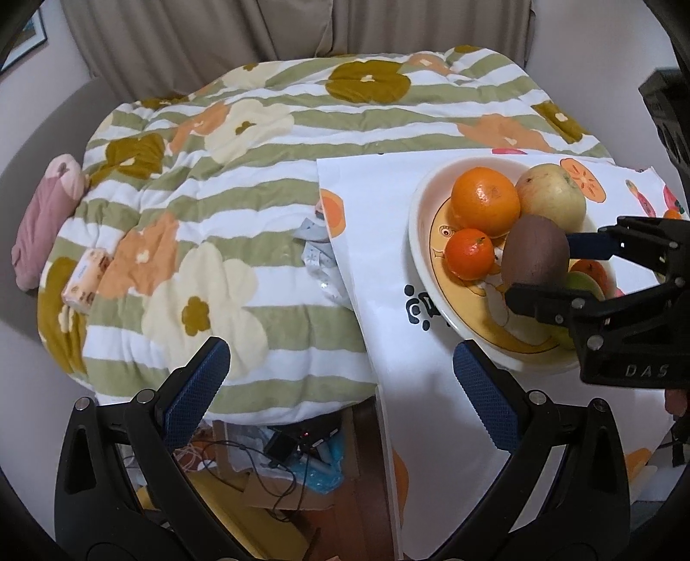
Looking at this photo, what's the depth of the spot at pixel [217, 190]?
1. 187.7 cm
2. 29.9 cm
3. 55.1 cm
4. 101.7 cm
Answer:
3.
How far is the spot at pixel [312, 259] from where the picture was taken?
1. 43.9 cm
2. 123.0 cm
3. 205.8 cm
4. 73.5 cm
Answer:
1.
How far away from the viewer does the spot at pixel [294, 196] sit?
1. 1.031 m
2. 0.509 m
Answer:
2.
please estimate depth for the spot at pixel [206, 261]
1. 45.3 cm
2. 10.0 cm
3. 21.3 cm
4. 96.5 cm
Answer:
1.
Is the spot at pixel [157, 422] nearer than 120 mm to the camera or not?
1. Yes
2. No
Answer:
1.
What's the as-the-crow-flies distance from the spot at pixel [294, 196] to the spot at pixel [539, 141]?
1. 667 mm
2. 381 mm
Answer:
1.
